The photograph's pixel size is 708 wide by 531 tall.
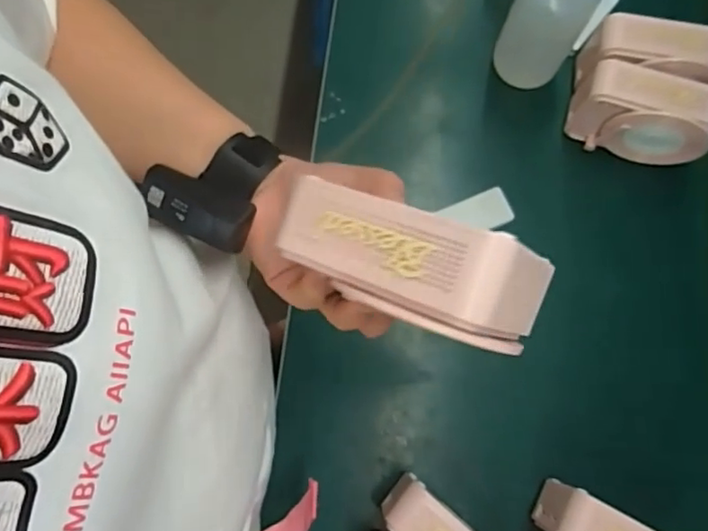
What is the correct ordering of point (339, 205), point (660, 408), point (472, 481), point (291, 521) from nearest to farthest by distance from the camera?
1. point (339, 205)
2. point (291, 521)
3. point (472, 481)
4. point (660, 408)

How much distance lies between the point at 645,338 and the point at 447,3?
459 mm

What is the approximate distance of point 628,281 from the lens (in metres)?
0.710

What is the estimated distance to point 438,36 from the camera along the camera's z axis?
755mm

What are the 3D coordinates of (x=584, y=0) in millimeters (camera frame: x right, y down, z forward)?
(213, -246, 568)

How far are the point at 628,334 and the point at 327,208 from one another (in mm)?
530

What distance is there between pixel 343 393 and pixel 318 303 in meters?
0.285

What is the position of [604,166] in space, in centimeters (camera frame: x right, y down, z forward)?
(28.8, -11.4, 70.7)

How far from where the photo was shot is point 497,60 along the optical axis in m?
0.666

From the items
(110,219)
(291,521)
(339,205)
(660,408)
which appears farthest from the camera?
(660,408)

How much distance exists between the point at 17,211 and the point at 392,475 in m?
0.489

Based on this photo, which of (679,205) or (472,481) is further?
(679,205)

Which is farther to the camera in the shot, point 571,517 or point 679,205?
point 679,205

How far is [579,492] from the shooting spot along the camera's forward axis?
0.519 m

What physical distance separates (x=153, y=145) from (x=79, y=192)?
0.175 meters

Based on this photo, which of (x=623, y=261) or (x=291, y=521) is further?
(x=623, y=261)

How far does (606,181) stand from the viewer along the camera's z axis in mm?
709

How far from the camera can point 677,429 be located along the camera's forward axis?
0.678 metres

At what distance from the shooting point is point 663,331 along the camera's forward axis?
0.699 m

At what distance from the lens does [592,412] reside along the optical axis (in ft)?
2.288

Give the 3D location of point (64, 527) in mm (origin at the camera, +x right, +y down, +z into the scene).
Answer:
(-102, 92, 210)

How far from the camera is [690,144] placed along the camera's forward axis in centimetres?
63.1
